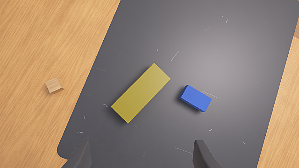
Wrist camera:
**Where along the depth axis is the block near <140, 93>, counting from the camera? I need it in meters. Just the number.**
0.383

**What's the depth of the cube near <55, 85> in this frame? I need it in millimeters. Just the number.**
380

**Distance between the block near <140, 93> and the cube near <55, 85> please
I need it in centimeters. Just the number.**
17.0

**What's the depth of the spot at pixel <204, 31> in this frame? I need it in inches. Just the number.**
17.4

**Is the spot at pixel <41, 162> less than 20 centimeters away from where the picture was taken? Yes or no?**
No.

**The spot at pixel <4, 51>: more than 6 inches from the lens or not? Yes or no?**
Yes.

